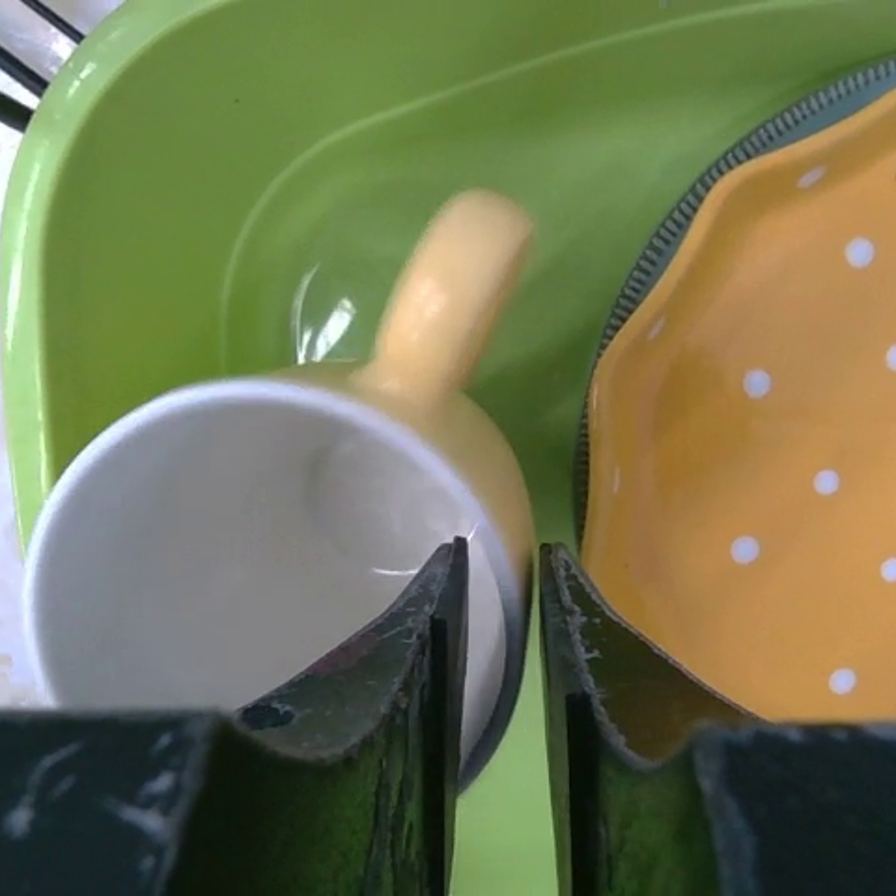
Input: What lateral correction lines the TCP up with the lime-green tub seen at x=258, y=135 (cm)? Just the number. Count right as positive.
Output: -5.5
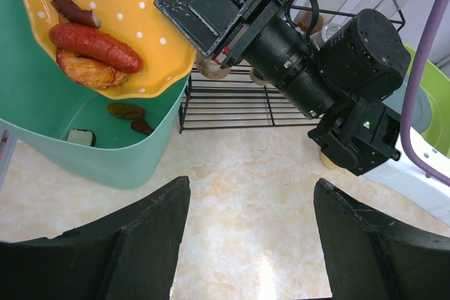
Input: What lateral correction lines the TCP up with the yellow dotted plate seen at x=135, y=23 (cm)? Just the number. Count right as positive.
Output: -11.9
